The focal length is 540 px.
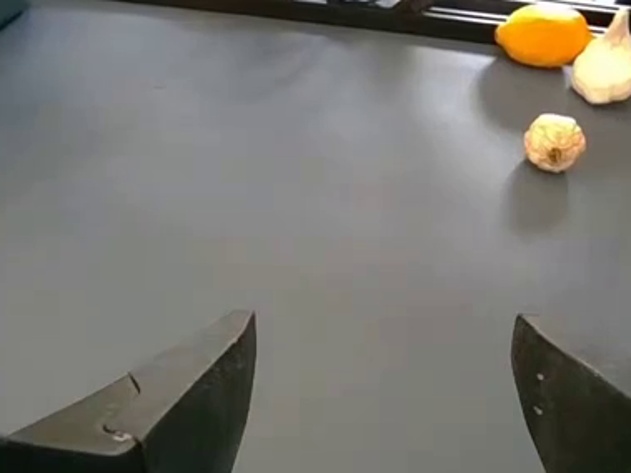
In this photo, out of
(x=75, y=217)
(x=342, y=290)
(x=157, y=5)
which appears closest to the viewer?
(x=342, y=290)

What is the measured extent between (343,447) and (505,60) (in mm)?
377

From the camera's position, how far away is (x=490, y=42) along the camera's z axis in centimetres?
49.4

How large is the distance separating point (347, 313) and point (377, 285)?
27 millimetres

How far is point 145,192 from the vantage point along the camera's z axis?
1.147ft

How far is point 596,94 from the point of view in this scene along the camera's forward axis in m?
0.427

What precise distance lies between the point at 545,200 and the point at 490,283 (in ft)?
0.292

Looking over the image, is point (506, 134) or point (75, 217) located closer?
point (75, 217)

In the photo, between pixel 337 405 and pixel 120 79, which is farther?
pixel 120 79

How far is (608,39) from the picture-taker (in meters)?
0.418

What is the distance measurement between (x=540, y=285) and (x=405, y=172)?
4.63 inches

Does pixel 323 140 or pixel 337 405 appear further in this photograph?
pixel 323 140

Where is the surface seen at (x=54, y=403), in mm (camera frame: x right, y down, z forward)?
(-123, 79, 254)

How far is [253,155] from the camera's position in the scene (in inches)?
14.87

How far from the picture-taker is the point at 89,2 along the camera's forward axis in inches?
20.17

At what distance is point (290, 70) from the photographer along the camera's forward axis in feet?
1.479

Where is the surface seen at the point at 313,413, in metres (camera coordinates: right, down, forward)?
(-0.001, 0.085, 0.255)

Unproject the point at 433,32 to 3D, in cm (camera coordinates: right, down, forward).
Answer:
(10.9, -18.7, 49.6)

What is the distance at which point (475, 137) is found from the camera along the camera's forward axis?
1.321 ft

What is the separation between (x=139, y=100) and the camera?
0.415 metres

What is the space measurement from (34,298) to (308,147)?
19.9 centimetres

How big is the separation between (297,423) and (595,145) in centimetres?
31.0

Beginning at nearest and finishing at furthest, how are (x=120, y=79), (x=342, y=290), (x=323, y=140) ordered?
(x=342, y=290)
(x=323, y=140)
(x=120, y=79)
